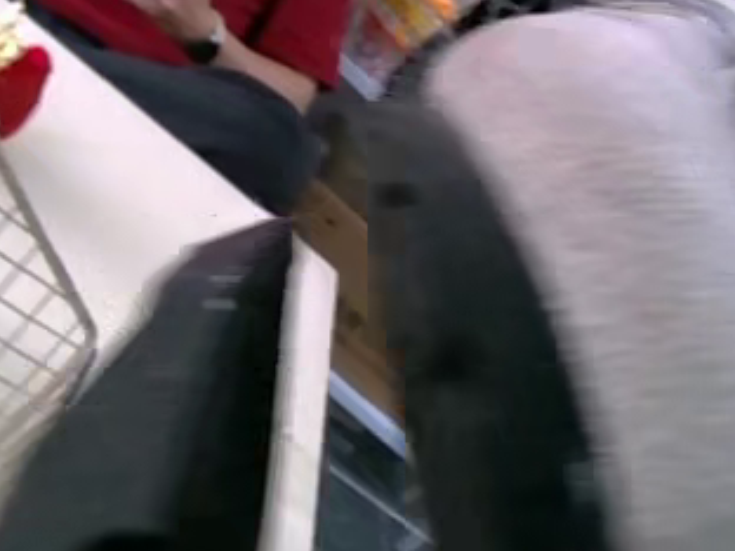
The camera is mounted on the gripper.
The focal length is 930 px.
the spot at pixel [189, 17] depth beyond the spot at pixel [686, 203] = 1.00 m
the spot at pixel [107, 373] depth from viewpoint = 0.07 m
distance from camera to the spot at pixel [707, 253] = 0.07 m
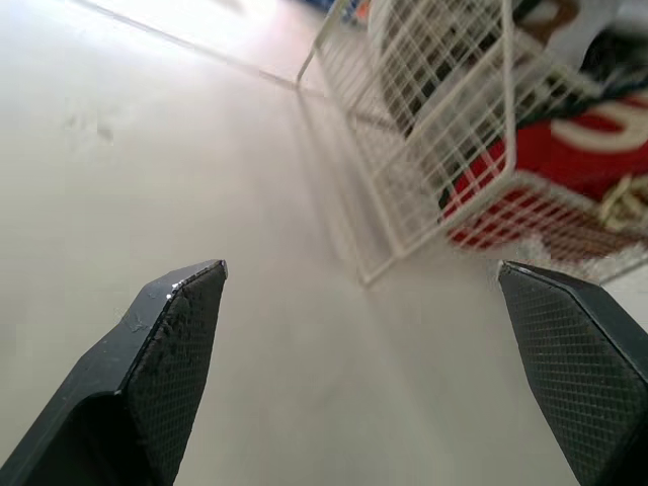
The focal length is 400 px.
the spot at pixel [297, 215] depth beyond the spot at pixel [507, 164] = 0.07 m
the spot at pixel [282, 136] depth from viewpoint = 0.30 m
distance from camera to the spot at pixel [155, 462] = 0.06 m
